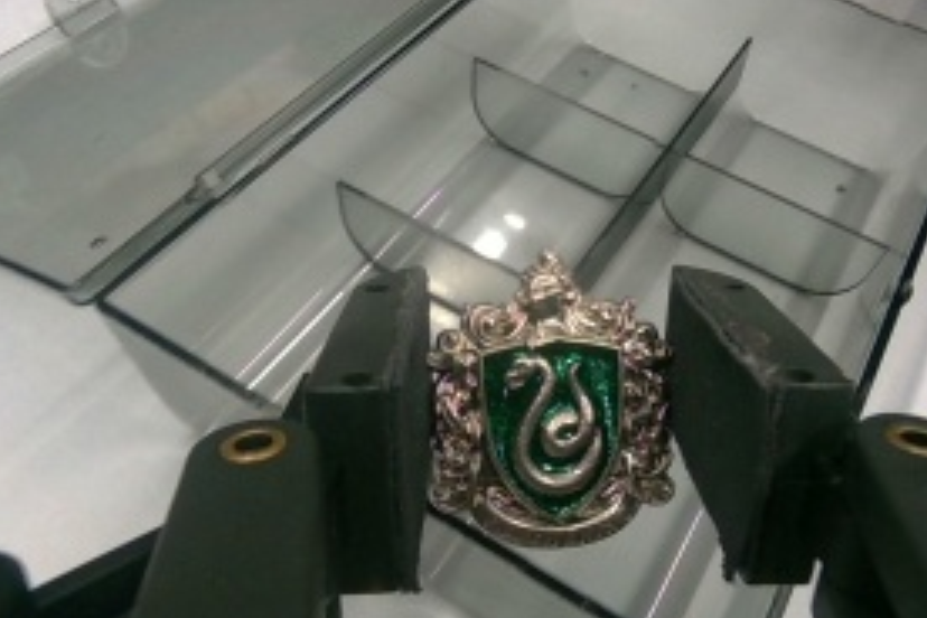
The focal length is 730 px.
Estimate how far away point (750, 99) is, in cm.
23.8
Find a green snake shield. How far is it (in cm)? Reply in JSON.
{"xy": [552, 384], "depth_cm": 9.3}
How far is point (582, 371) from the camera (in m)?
0.09
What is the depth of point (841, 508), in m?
0.07
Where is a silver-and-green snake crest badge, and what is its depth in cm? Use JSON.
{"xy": [552, 455], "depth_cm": 9.4}
